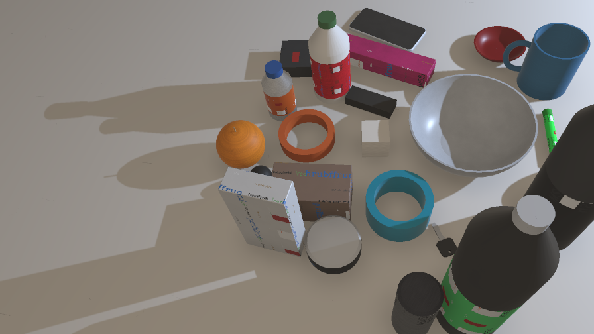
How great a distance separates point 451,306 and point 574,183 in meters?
0.20

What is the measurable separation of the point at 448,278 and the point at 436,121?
344mm

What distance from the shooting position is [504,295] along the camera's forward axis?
1.492 feet

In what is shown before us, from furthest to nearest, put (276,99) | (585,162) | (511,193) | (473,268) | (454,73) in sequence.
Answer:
(454,73) > (276,99) > (511,193) > (585,162) > (473,268)

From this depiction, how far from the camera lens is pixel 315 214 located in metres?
0.73

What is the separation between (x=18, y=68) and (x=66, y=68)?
0.12 m

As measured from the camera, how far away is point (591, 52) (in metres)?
0.87

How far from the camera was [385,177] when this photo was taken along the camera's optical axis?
0.73 m

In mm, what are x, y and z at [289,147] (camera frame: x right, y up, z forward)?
(-13, 34, 807)

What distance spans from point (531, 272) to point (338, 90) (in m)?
0.50

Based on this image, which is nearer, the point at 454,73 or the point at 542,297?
the point at 542,297

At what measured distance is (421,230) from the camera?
70.9 cm

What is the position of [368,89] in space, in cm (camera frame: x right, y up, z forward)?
(13.5, 14.7, 88.5)

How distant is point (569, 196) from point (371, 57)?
0.44 meters

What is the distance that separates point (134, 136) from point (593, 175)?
2.433ft

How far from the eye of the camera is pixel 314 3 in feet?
3.38

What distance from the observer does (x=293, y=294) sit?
69.6 centimetres

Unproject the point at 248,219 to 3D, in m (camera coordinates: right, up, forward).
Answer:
(-0.068, -0.072, 0.652)

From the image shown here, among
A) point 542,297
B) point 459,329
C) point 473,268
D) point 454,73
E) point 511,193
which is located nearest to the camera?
point 473,268

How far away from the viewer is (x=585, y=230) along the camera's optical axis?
69.5 cm

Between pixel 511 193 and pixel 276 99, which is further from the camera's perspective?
pixel 276 99

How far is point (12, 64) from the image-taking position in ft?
3.42

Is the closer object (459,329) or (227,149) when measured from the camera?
(459,329)
